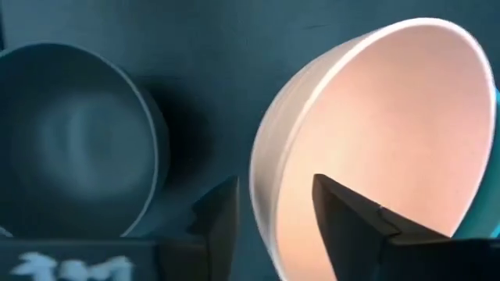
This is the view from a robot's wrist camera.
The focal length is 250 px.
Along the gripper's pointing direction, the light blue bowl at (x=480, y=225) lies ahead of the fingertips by 76 millimetres.
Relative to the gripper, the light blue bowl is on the right.
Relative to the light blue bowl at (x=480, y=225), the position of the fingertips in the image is higher.
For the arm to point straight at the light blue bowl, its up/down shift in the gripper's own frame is 85 millimetres down.
